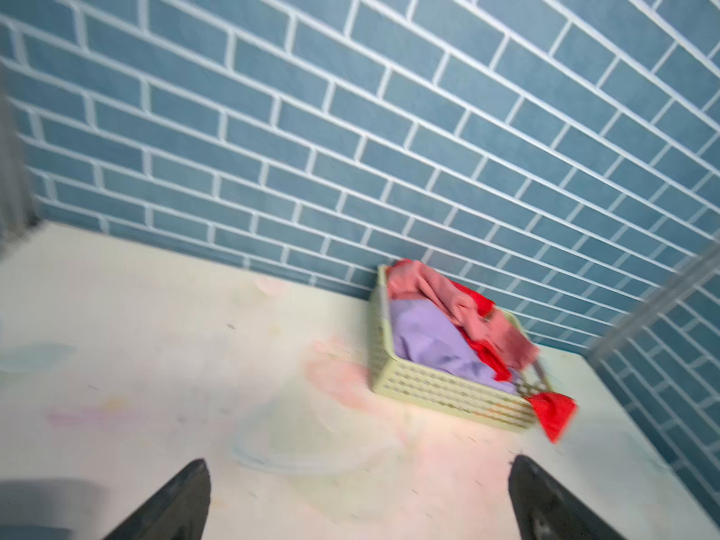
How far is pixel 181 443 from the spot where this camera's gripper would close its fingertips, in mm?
287

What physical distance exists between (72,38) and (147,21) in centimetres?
8.2

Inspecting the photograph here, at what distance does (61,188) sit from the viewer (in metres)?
0.415

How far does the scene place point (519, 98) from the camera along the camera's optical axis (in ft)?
1.431

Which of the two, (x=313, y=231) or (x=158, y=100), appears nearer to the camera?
(x=158, y=100)

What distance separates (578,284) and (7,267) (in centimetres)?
97.0

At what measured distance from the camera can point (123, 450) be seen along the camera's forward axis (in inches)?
10.60

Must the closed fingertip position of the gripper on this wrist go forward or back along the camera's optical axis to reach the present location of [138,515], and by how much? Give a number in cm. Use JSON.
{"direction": "back", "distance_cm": 2.4}

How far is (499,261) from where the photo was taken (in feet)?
2.024

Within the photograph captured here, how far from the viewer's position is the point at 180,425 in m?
0.302

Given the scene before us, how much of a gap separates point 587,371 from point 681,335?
195 millimetres

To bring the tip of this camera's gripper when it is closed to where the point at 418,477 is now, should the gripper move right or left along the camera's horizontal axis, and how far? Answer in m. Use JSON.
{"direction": "right", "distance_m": 0.074}

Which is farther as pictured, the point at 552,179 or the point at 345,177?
the point at 552,179

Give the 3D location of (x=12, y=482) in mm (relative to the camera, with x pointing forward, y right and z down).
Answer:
(227, -275, 156)

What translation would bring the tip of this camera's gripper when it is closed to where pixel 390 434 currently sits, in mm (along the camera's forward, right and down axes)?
(300, 41, 150)

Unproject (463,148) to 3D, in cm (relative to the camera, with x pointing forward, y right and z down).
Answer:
(46.6, 15.5, -16.9)

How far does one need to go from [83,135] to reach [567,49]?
0.625 m

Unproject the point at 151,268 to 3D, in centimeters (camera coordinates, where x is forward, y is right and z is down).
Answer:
(44.1, -30.4, 0.0)

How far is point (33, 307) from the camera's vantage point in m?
0.333

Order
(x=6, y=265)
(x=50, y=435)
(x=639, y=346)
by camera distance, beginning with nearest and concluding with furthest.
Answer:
(x=50, y=435) < (x=6, y=265) < (x=639, y=346)

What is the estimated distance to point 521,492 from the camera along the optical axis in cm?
8.0

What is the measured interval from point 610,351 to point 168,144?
1.015 m

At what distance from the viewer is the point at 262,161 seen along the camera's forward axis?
0.430 metres

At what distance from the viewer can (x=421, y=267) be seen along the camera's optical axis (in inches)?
20.00

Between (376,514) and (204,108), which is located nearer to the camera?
(376,514)

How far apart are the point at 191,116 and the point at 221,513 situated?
0.413m

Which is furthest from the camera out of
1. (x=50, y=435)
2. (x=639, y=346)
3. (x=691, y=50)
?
(x=639, y=346)
